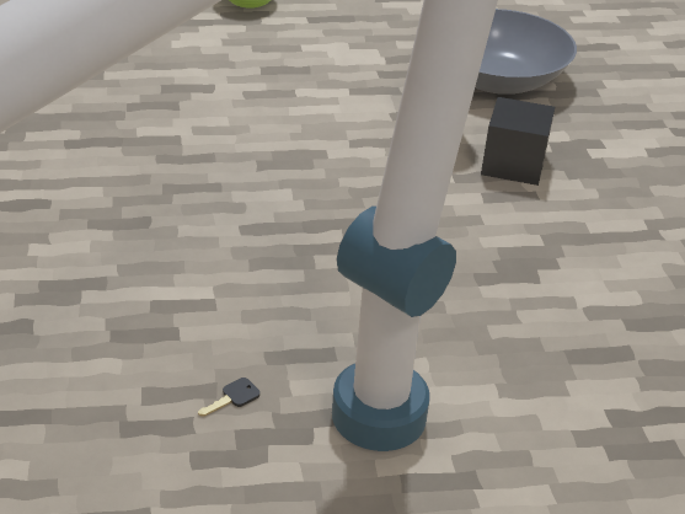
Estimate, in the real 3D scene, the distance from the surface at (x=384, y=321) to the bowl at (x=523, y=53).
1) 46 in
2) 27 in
2)
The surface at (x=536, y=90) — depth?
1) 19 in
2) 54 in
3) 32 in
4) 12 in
2)
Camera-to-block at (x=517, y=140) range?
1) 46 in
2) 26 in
1)
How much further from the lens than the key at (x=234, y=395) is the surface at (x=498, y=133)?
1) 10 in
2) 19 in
1)
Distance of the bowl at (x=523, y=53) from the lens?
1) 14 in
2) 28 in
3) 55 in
3)
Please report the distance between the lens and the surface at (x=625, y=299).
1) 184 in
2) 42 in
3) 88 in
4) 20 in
2)
